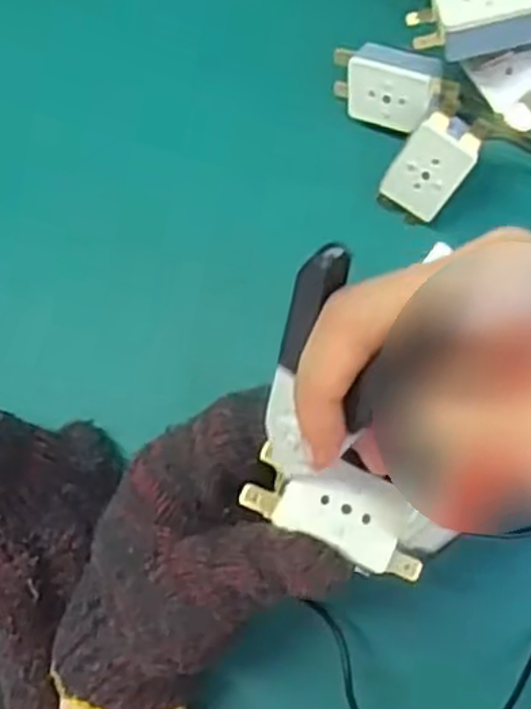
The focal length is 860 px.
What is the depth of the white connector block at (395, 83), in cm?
37.5
